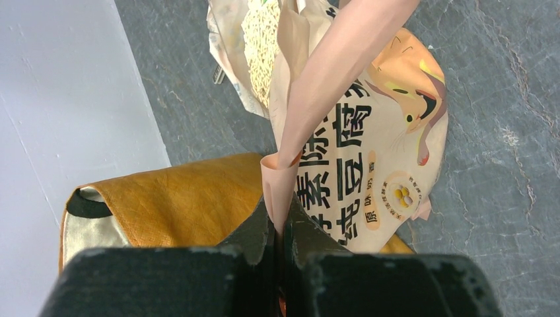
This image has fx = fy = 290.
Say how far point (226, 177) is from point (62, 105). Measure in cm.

Best guess: 48.4cm.

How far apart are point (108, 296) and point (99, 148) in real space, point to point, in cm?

Best guess: 66.0cm.

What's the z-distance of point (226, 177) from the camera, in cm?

I'd estimate 25.9cm.

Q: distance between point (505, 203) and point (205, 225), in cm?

approx 28.4cm

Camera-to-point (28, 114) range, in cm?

I'd say 50.5cm.

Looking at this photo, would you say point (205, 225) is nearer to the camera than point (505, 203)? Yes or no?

Yes.

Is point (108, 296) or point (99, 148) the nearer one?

Point (108, 296), it seems.

